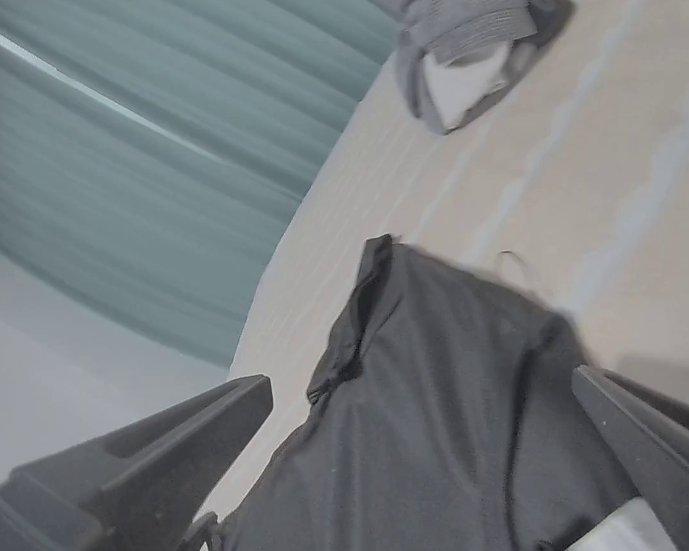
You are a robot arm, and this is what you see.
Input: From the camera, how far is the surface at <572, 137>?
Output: Roughly 13.7 centimeters
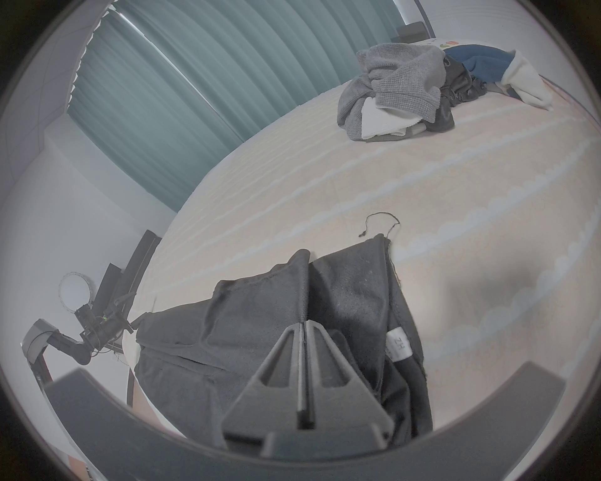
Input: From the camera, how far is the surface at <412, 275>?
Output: Roughly 10.7 centimeters
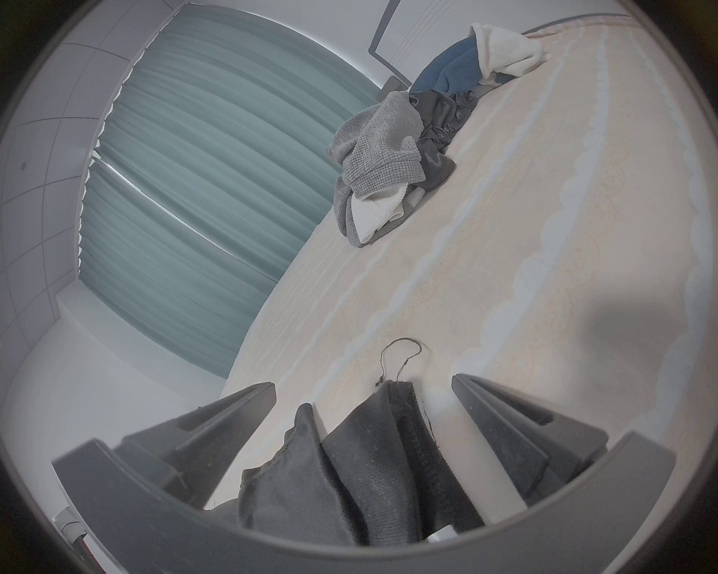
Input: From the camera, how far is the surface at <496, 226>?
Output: Roughly 10.4 centimeters
